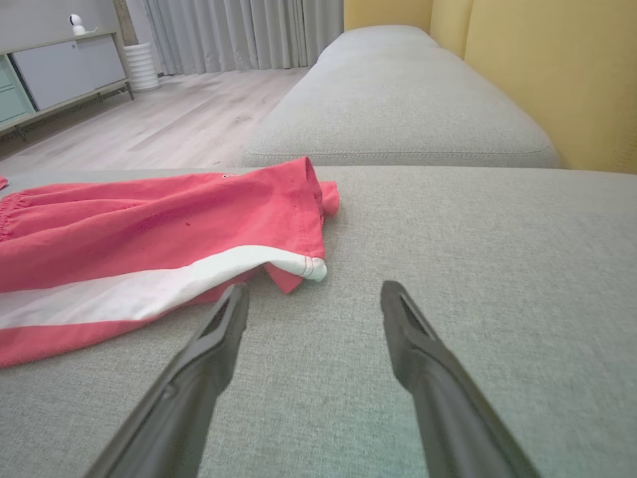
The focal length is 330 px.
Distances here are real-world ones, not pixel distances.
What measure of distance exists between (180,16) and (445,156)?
3.924 m

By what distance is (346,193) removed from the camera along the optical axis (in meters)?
0.329

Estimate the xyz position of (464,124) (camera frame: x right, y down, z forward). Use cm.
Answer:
(24.2, -19.1, 57.0)

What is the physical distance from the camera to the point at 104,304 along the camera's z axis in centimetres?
19.8

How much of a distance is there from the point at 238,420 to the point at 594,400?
17.3cm

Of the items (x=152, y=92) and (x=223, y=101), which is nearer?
(x=223, y=101)

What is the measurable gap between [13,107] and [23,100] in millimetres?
83

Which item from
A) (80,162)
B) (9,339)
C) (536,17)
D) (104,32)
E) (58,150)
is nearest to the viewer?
(9,339)

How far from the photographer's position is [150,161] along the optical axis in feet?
5.141

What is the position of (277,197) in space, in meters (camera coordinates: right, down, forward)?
(-0.031, -0.031, 0.252)

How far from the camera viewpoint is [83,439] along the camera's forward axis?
0.491ft

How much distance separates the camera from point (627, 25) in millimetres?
454

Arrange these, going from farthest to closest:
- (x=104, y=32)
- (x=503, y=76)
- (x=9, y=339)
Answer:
(x=104, y=32)
(x=503, y=76)
(x=9, y=339)

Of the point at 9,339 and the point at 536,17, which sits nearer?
the point at 9,339

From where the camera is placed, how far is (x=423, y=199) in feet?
1.028

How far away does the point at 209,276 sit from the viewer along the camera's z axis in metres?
0.194

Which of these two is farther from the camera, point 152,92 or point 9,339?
point 152,92

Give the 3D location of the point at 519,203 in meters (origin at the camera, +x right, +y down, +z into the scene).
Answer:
(0.181, -0.031, 0.301)

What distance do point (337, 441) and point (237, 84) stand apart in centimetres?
329.5

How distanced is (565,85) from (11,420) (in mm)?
828

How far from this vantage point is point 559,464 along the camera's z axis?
0.428ft

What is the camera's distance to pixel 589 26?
53.9 centimetres

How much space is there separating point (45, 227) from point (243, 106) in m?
2.223
